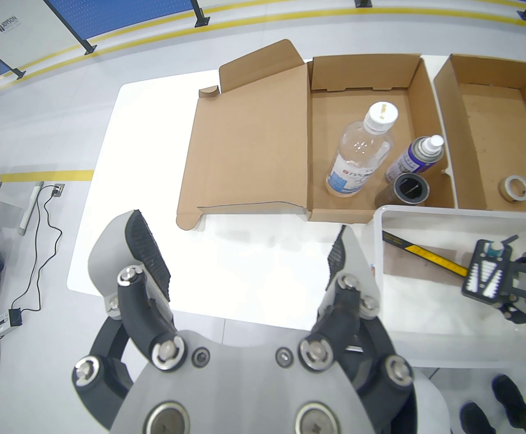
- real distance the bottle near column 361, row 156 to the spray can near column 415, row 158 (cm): 10.6
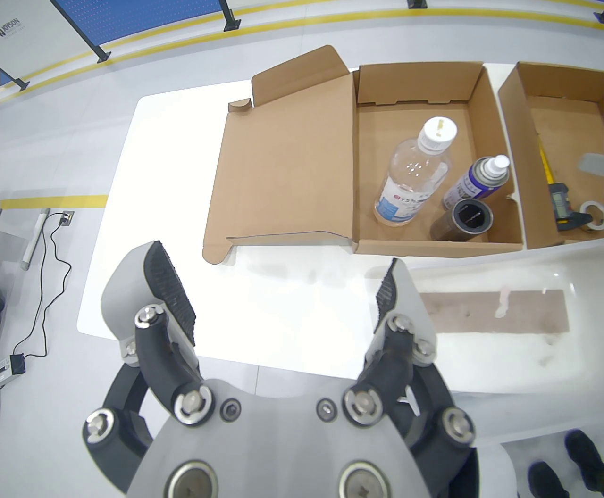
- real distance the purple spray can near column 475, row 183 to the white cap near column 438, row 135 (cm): 13.0
